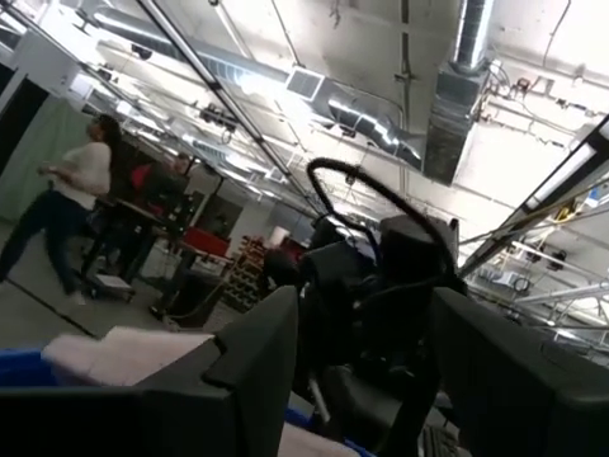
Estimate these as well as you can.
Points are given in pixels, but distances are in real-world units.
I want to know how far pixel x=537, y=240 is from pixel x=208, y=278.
3.652 m
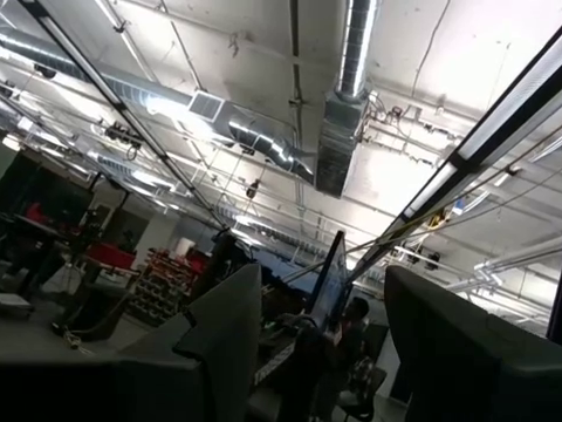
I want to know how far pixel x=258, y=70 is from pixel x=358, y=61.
1.168 m
